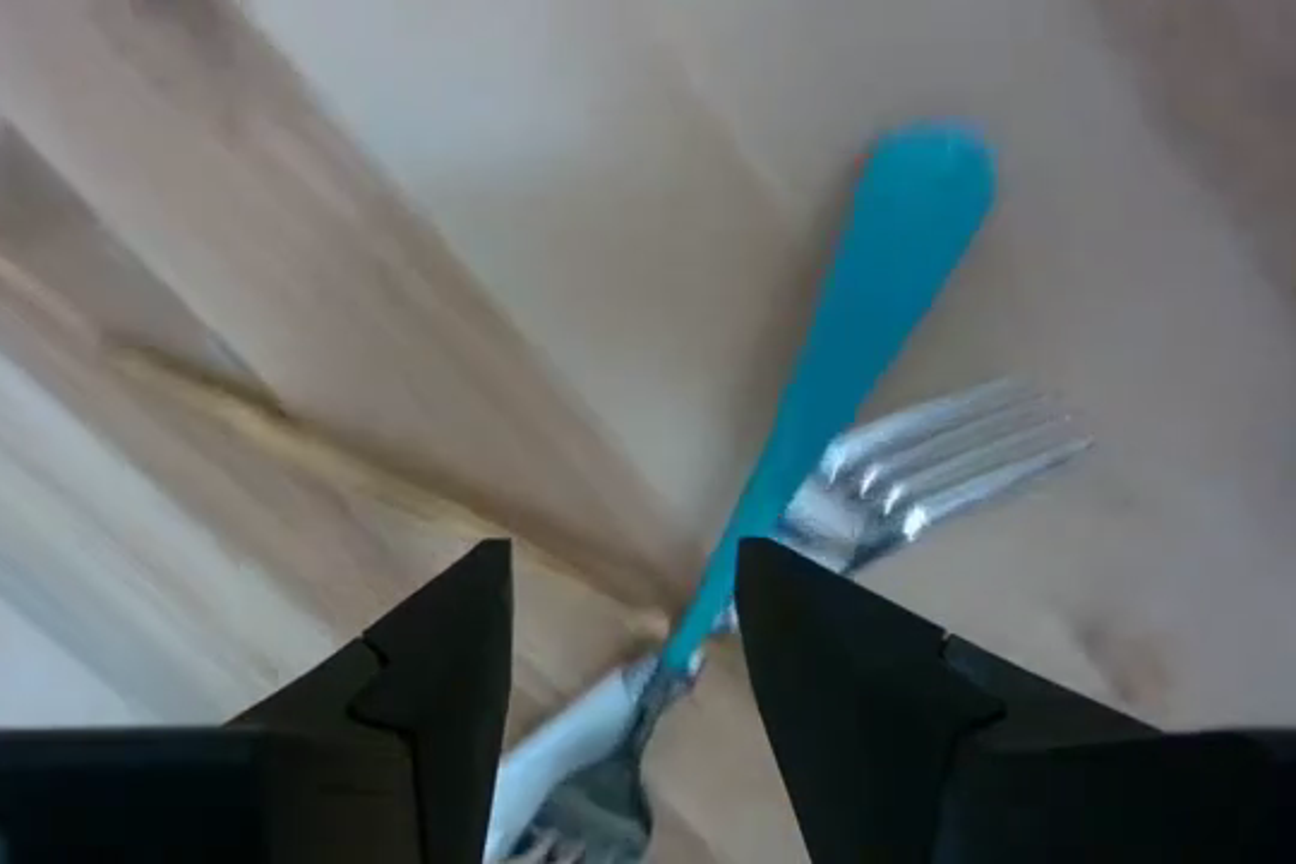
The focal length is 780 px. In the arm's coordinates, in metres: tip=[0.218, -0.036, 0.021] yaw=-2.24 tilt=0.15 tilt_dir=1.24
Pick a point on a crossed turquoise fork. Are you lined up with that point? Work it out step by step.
Crossed turquoise fork: pixel (836, 358)
Where the gripper would land: (637, 482)
Error right in the image ≈ 0.031 m
Error up in the image ≈ 0.024 m
Image right, in the arm's axes = (cos(yaw), sin(yaw)) = (cos(-2.24), sin(-2.24)) = (-0.620, -0.784)
Image up, in the arm's axes = (-sin(yaw), cos(yaw)) = (0.784, -0.620)
Move = error right · image right + error up · image up = 0.031 · (-0.620, -0.784) + 0.024 · (0.784, -0.620) = (0.000, -0.039) m
Target = tip + move = (0.218, -0.036) + (0.000, -0.039) = (0.218, -0.075) m
Distance to move = √(0.000² + (-0.039)²) = 0.039 m
Lined up (within 0.02 m)? 0.039 ≥ 0.02, so no
